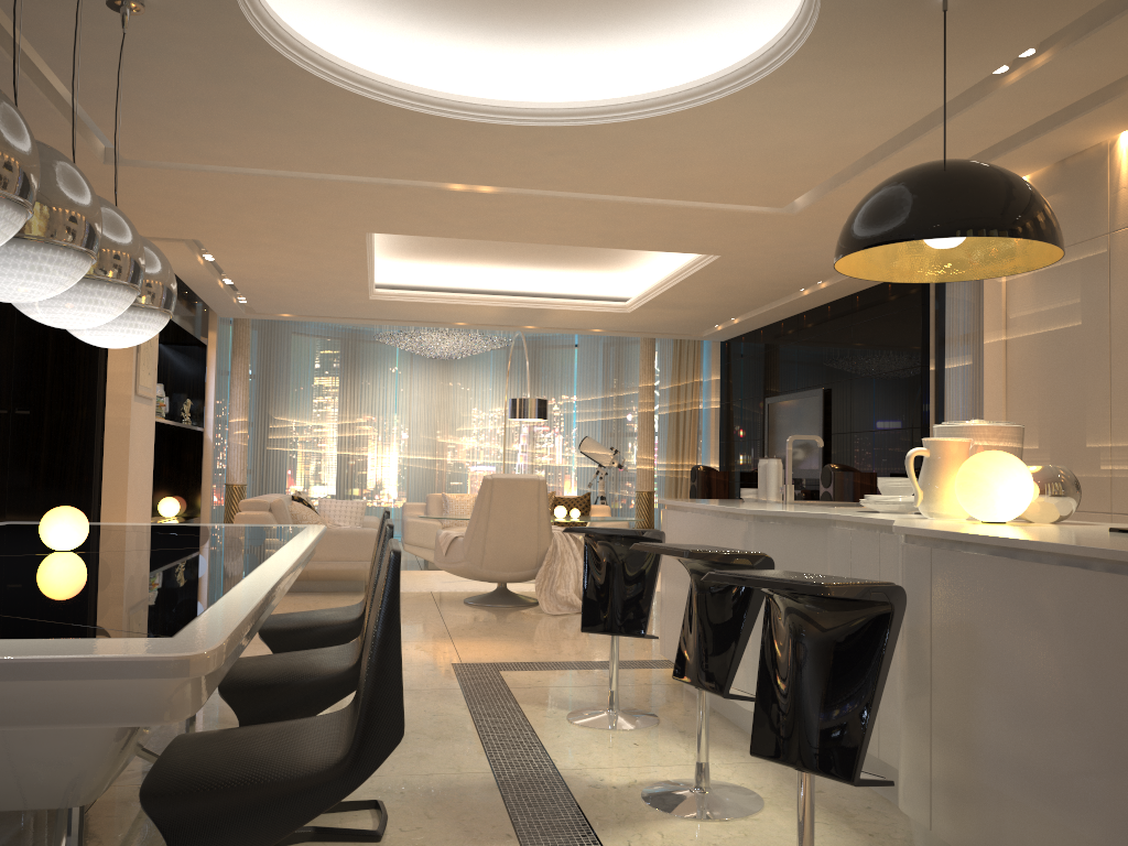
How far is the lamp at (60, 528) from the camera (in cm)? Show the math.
Edge pixels: (38, 528), (89, 528)
Physical size ≈ 14.2 cm
Size in pixels = 89 - 38 = 51 px
Focal length ≈ 980 px
Depth = focal length × physical size / size in pixels = 980 × 14.2 / 51 = 272.9 cm
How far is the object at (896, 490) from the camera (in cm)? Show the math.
Edge pixels: (879, 489), (912, 490)
Physical size ≈ 12.3 cm
Size in pixels = √((912 - 879)² + (490 - 489)²) = 33 px
Depth = focal length × physical size / size in pixels = 980 × 12.3 / 33 = 365.3 cm
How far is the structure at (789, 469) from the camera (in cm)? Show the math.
Edge pixels: (795, 434), (791, 503)
Physical size ≈ 31.4 cm
Size in pixels = √((795 - 791)² + (503 - 434)²) = 69 px
Depth = focal length × physical size / size in pixels = 980 × 31.4 / 69 = 446.0 cm
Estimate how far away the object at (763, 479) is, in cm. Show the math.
Edge pixels: (764, 457), (761, 500)
Physical size ≈ 20.1 cm
Size in pixels = √((764 - 761)² + (500 - 457)²) = 43 px
Depth = focal length × physical size / size in pixels = 980 × 20.1 / 43 = 458.1 cm
